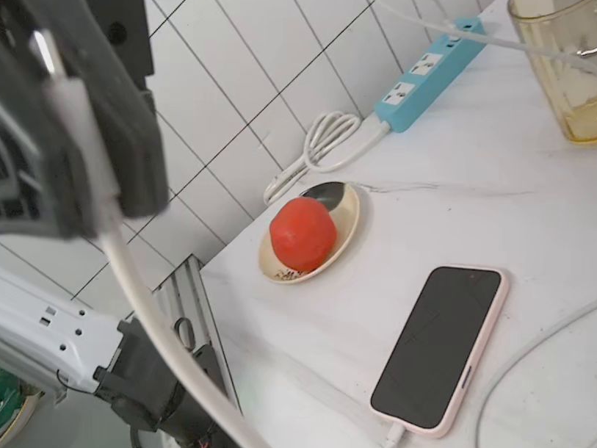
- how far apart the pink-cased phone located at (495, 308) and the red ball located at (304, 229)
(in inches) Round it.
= 9
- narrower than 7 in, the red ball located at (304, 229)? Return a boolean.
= true
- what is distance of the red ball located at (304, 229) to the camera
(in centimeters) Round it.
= 57
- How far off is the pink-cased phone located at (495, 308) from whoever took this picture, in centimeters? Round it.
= 42
